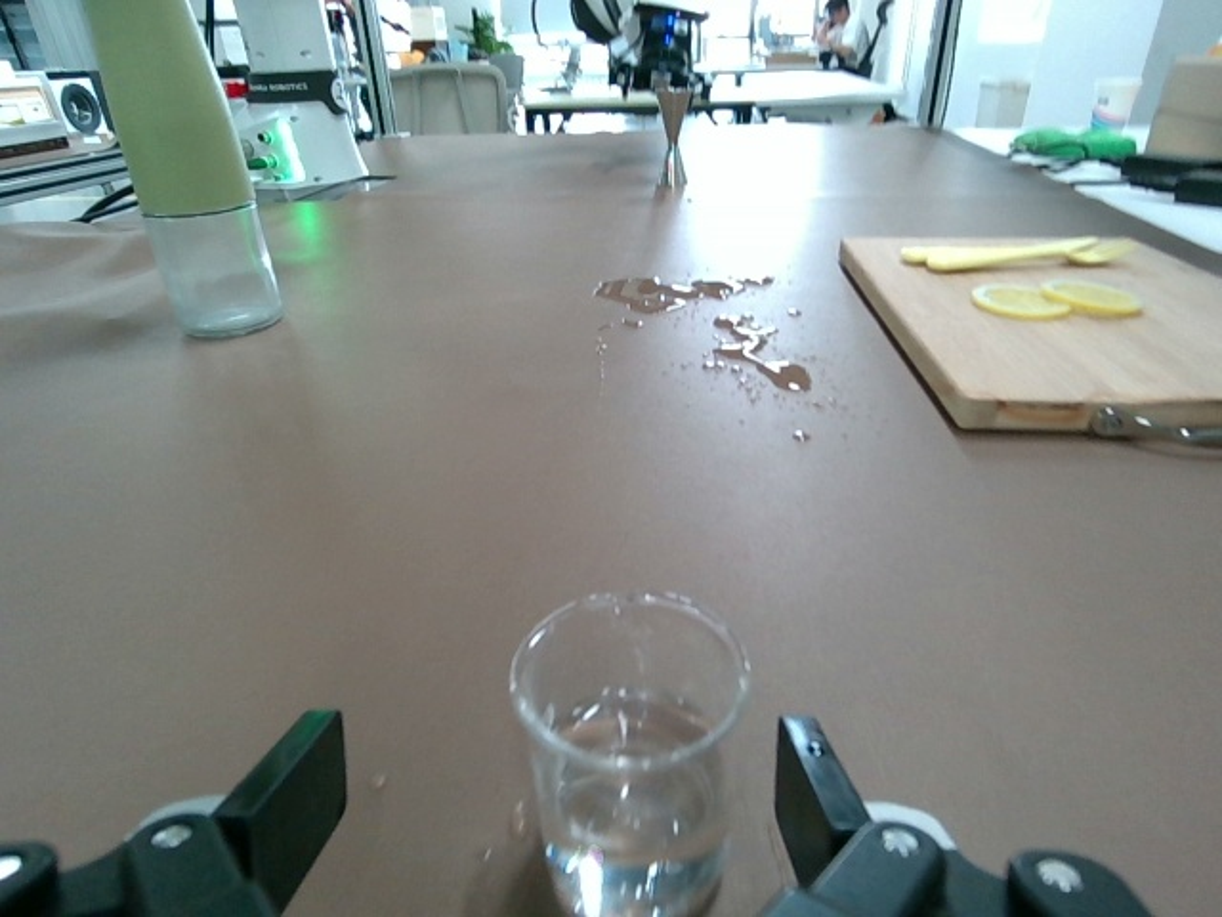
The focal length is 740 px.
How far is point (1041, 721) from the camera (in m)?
0.206
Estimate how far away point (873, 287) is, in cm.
51.7
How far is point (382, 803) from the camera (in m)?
0.190
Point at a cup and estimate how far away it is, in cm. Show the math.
Pixel: (631, 755)
Opposite edges: (529, 755), (720, 755)
Apparent size = 720 - 529 = 191 px
Actual size ≈ 5.1 cm
Depth = focal length * actual size / apparent size = 740 * 5.1 / 191 = 19.8 cm
